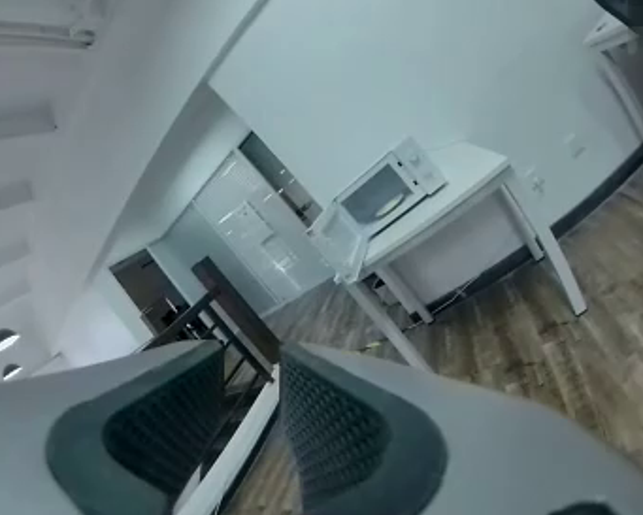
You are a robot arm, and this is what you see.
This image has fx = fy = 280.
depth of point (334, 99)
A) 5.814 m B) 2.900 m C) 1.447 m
C) 1.447 m
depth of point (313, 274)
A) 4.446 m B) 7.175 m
A) 4.446 m
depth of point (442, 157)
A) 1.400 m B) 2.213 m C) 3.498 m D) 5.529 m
A) 1.400 m
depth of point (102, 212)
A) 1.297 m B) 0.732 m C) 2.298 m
C) 2.298 m
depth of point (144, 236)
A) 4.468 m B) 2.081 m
A) 4.468 m
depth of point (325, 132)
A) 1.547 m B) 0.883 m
A) 1.547 m
